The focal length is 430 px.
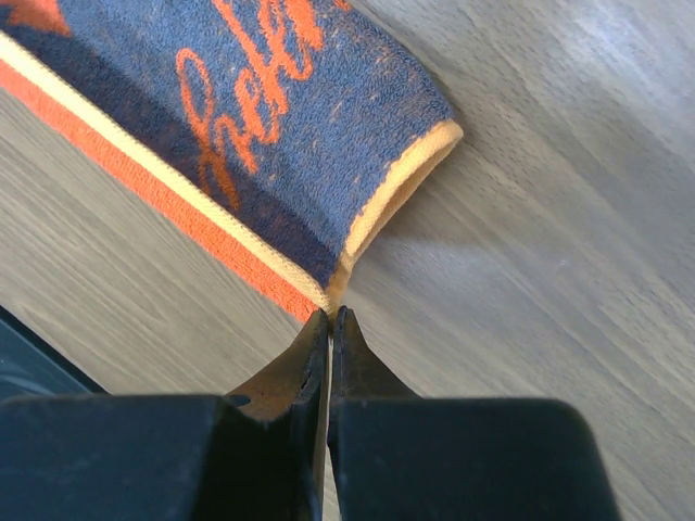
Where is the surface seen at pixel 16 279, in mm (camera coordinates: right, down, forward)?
(-222, 10, 282)

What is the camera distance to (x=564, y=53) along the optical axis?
128mm

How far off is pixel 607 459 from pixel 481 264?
0.116 metres

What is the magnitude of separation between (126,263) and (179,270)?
3.6 centimetres

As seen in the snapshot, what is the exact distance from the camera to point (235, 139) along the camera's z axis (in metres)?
0.171

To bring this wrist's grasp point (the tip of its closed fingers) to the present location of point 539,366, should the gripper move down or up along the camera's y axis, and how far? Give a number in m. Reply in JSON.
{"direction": "down", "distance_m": 0.025}

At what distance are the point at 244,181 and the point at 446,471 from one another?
16.3 centimetres

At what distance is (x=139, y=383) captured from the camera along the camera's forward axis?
295mm

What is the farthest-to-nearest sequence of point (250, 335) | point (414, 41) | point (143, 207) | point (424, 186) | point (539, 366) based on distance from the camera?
point (250, 335) > point (143, 207) > point (539, 366) > point (424, 186) > point (414, 41)

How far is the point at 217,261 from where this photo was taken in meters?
0.215

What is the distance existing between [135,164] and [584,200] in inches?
7.09

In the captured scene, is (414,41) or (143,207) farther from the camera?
(143,207)

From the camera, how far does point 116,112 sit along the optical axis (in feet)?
0.591

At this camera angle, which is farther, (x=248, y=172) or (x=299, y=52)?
(x=248, y=172)

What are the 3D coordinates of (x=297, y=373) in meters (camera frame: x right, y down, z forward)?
(-0.011, 0.023, 0.089)

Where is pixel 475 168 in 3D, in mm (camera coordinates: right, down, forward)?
(45, -34, 153)

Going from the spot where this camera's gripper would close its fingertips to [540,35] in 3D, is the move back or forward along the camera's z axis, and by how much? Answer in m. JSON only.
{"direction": "back", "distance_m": 0.022}

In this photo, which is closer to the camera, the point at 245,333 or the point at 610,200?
the point at 610,200

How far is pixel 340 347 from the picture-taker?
0.105 metres

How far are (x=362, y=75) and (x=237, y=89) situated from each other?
5.0 cm

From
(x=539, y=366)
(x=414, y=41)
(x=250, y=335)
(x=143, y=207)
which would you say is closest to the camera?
(x=414, y=41)

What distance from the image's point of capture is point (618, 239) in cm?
14.9

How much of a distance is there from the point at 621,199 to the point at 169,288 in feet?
0.707

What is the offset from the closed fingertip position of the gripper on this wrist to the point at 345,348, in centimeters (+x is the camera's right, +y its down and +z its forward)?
(0.4, 0.1, -4.6)

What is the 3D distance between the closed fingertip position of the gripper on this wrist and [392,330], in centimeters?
5.9

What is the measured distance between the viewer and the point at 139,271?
0.239 metres

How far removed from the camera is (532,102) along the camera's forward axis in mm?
137
